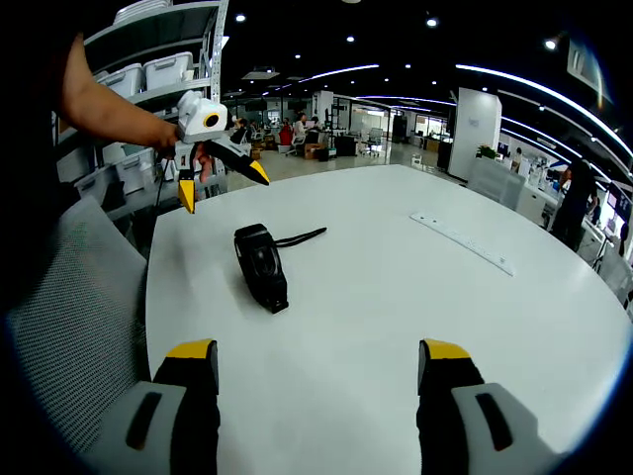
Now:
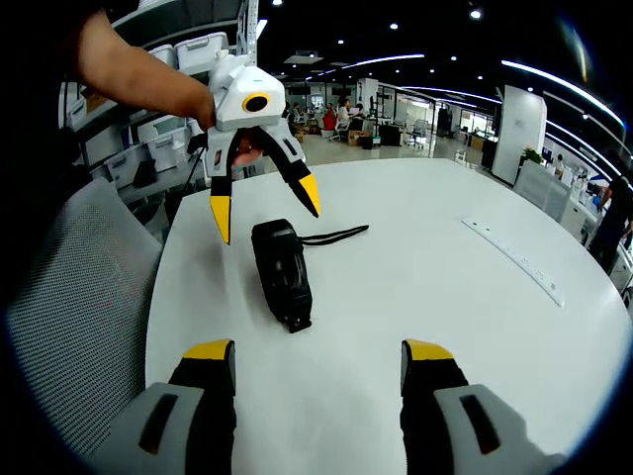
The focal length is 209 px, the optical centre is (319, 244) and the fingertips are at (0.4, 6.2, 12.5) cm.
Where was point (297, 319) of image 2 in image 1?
[277, 301]
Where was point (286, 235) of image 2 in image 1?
[262, 234]
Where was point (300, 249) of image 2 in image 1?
[274, 245]
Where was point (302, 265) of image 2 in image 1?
[277, 256]
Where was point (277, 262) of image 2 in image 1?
[259, 252]
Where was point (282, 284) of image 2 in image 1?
[263, 272]
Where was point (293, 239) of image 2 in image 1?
[268, 237]
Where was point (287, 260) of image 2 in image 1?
[266, 253]
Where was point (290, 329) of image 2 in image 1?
[272, 309]
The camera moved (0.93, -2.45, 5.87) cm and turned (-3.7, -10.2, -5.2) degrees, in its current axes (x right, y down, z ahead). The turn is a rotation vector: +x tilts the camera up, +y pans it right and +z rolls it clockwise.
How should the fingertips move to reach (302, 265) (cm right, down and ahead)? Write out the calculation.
Match in image 1: (277, 256)
Lens distortion: small
Without the rotation = (277, 256) rotated by (3.7, 10.2, 5.2) degrees = (314, 240)
Parallax in y = 240 - 265 = -25 px
Pixels from centre = 240 - 244 = -4 px
Depth = (focal length * move down - pixels from centre * move ahead) / parallax = (209 * (-2.45) - (-4) * 5.87) / (-25) = (-512.05 - (-23.48)) / (-25) = -488.57 / (-25) = 19.5 cm
Right of the camera = (x - centre x) * depth / focal length = (302 - 319) * 19.5 / 209 = -1.6 cm
Down from the camera = (y - centre y) * depth / focal length = (265 - 244) * 19.5 / 209 = 2.0 cm
Offset = (right, down, depth) - fingertips = (-1.6, 2.0, 19.5) - (0.4, 6.2, 12.5) = (-2.0, -4.2, 7.0) cm
Between the fingers? no
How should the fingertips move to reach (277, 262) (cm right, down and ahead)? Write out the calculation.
Match in image 1: (259, 252)
Lens distortion: small
Without the rotation = (259, 252) rotated by (3.7, 10.2, 5.2) degrees = (298, 235)
Parallax in y = 235 - 262 = -27 px
Pixels from centre = 235 - 244 = -9 px
Depth = (focal length * move down - pixels from centre * move ahead) / parallax = (209 * (-2.45) - (-9) * 5.87) / (-27) = (-512.05 - (-52.83)) / (-27) = -459.22 / (-27) = 17.0 cm
Right of the camera = (x - centre x) * depth / focal length = (277 - 319) * 17.0 / 209 = -3.4 cm
Down from the camera = (y - centre y) * depth / focal length = (262 - 244) * 17.0 / 209 = 1.5 cm
Offset = (right, down, depth) - fingertips = (-3.4, 1.5, 17.0) - (0.4, 6.2, 12.5) = (-3.8, -4.7, 4.5) cm
Between the fingers? no
